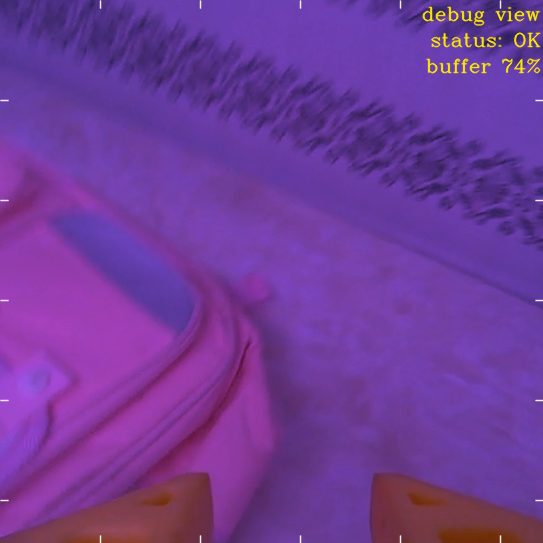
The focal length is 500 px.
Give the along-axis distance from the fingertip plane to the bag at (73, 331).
15.4 centimeters

